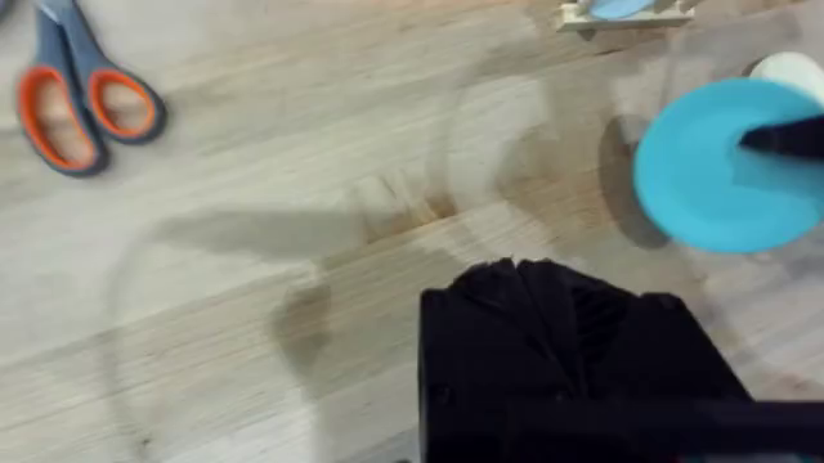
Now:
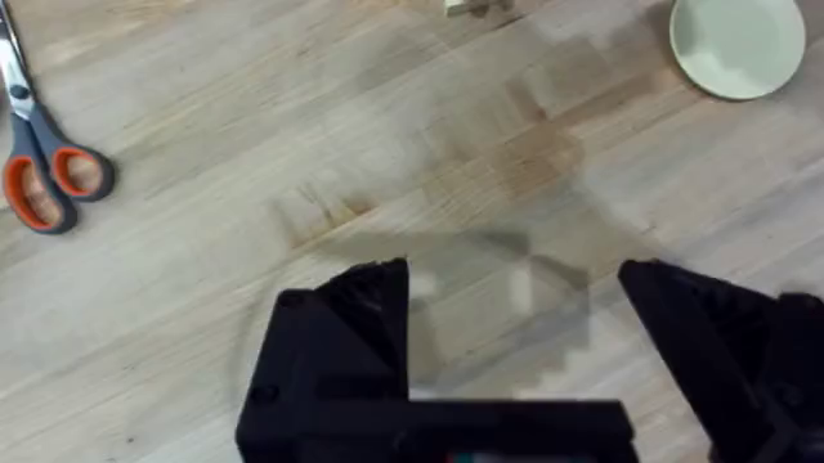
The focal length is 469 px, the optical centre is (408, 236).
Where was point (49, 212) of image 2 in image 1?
[72, 148]
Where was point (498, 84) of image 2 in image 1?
[593, 110]
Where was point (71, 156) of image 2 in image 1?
[111, 82]
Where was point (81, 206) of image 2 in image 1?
[116, 148]
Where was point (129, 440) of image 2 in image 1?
[144, 441]
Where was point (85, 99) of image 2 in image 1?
[138, 17]
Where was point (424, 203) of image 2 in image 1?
[507, 218]
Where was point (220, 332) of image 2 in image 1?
[272, 325]
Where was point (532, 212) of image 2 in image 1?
[604, 245]
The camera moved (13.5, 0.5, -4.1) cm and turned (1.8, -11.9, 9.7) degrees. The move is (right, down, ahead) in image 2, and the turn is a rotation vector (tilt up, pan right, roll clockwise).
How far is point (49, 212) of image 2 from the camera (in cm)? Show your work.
Same point in image 1: (72, 148)
Lens distortion: small
Without the rotation = (72, 148) rotated by (-1.8, 11.9, -9.7) degrees = (195, 216)
Disparity in x = 195 − 49 = 146 px
Pixels from centre = 195 − 408 = -213 px
Depth = (focal length × move right − pixels from centre × move ahead) / disparity = (469 × 13.5 − (-213) × (-4.1)) / 146 = (6331.5 − 873.3) / 146 = 5458.2 / 146 = 37.4 cm
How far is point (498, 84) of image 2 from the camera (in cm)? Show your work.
Same point in image 1: (593, 110)
Lens distortion: small
Without the rotation = (593, 110) rotated by (-1.8, 11.9, -9.7) degrees = (688, 72)
Disparity in x = 688 − 498 = 190 px
Pixels from centre = 688 − 408 = 280 px
Depth = (focal length × move right − pixels from centre × move ahead) / disparity = (469 × 13.5 − 280 × (-4.1)) / 190 = (6331.5 − (-1148)) / 190 = 7479.5 / 190 = 39.4 cm
